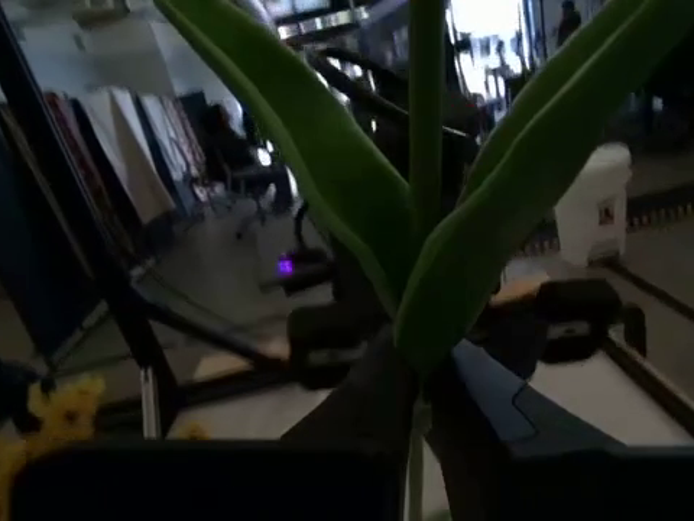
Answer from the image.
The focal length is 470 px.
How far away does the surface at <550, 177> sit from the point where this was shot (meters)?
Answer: about 0.076m
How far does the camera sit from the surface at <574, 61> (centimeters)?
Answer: about 7.6cm
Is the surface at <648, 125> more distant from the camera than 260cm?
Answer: yes
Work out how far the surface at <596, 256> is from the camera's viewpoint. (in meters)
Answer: about 2.712m
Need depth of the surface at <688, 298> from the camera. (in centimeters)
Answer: about 217.8cm
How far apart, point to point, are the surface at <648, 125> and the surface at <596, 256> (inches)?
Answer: about 109.8in
